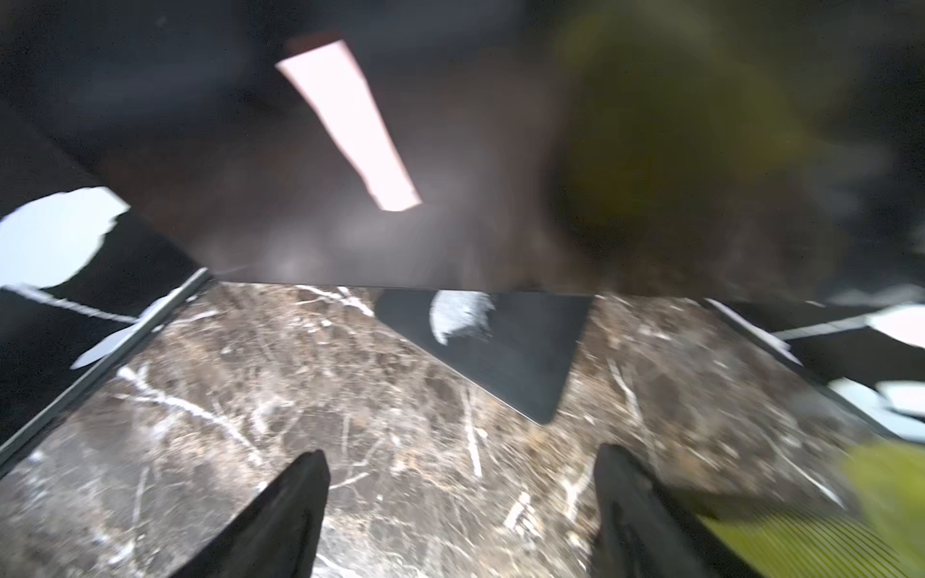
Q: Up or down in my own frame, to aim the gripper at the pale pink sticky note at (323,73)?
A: up
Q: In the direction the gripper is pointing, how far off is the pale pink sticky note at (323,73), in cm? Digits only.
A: 6.6
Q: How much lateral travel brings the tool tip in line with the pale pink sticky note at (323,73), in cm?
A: left: 4.5
